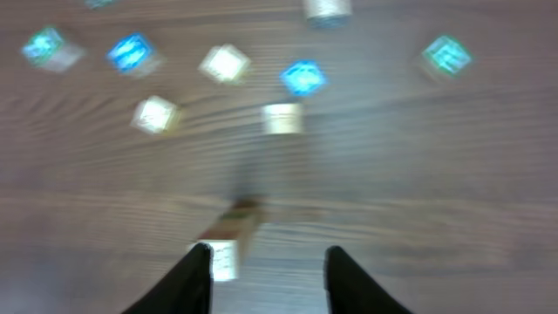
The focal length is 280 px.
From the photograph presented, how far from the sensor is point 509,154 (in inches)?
11.79

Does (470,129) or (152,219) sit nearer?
(470,129)

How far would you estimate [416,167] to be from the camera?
31.0 centimetres

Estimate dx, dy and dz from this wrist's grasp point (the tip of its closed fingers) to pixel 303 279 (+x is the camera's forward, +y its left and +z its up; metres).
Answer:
(0.235, -0.032, -0.110)

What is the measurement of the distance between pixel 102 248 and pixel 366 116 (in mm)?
360

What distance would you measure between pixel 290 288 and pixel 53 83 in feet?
1.26

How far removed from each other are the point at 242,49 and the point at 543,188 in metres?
0.36

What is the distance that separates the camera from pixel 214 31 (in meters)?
0.33

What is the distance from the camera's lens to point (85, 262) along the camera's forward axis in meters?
0.36

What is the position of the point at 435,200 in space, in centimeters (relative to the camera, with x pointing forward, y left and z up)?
(31.0, -17.5, -4.9)

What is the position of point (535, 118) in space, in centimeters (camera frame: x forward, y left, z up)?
(29.5, -27.3, 4.0)

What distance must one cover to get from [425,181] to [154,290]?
0.31 m

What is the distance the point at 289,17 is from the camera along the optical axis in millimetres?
318

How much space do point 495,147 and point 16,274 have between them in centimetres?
60.4

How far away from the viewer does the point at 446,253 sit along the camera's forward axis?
0.31 m

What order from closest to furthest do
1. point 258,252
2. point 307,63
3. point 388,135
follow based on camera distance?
point 307,63
point 388,135
point 258,252

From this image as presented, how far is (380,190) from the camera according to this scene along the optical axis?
31.5 centimetres

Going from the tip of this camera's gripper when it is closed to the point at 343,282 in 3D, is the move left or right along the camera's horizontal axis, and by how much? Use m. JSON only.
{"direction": "right", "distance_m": 0.018}

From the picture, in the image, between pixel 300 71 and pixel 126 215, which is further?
pixel 126 215

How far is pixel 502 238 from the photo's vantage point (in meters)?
0.30

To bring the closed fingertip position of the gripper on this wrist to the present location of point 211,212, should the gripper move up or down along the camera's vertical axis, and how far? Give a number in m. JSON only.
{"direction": "down", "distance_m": 0.032}

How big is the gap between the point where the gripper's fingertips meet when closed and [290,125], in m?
0.21

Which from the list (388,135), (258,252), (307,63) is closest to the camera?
(307,63)

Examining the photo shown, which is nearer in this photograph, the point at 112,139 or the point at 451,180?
the point at 451,180

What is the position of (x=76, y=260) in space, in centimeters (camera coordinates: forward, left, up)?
(35.9, 25.7, -13.4)

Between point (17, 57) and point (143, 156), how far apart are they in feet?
0.68

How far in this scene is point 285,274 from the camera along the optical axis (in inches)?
13.06
